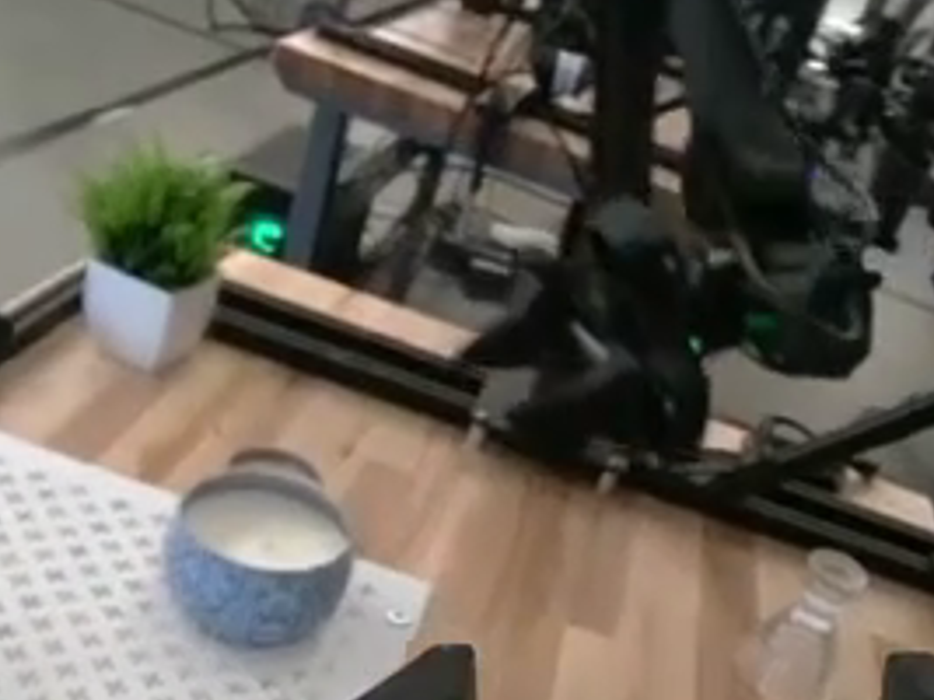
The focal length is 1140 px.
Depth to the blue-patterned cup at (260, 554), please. 14.6 in
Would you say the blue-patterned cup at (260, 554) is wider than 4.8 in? no
